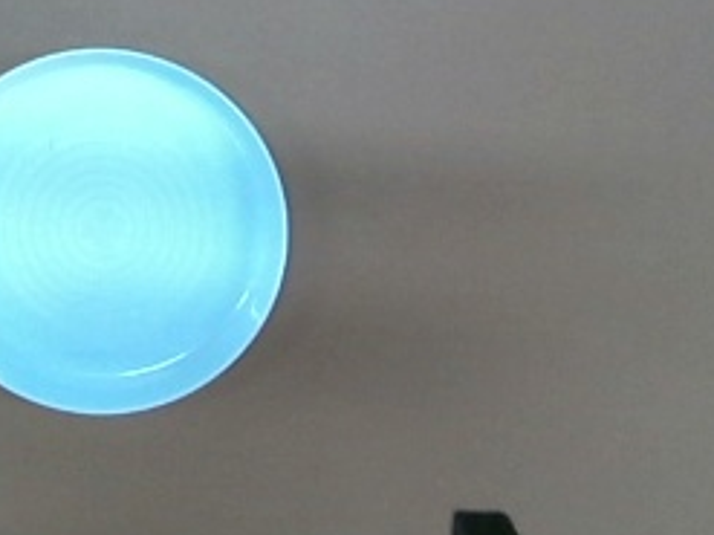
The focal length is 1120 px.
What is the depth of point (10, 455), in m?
0.587
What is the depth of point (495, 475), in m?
0.593
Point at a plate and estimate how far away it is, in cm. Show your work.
Position in the image: (99, 229)
Opposite edges: (101, 50), (101, 412)
Apparent size = 412 - 50 = 362 px
Real size ≈ 18.4 cm
Depth = focal length * real size / apparent size = 1120 * 18.4 / 362 = 56.9 cm
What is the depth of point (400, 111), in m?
0.568
